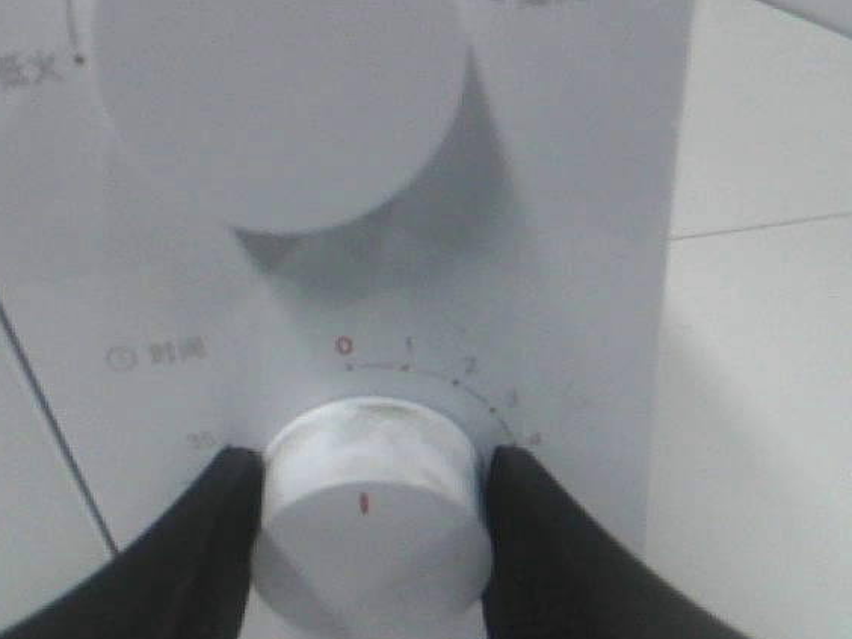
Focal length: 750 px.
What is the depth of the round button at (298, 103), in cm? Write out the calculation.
Physical span ≈ 3.2 cm
Edges: (103, 103), (458, 103)
Span in pixels = 458 − 103 = 355 px
Distance from the camera = focal length × physical span ÷ span in pixels = 750 × 3.2 ÷ 355 = 6.8 cm
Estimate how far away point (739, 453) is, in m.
0.232
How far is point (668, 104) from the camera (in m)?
0.092
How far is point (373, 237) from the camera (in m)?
0.092
